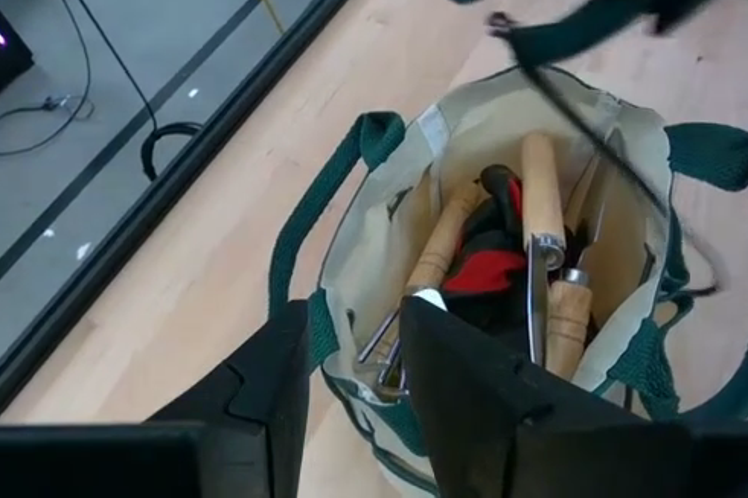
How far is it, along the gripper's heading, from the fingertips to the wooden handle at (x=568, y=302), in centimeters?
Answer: 8.8 cm
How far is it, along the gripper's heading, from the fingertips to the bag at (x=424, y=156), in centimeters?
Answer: 14.8 cm
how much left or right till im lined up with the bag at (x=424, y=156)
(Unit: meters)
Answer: right by 0.049 m
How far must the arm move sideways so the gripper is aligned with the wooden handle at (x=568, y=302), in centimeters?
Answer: right by 10.1 cm
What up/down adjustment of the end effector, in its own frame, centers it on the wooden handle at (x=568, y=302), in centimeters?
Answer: down by 4.5 cm
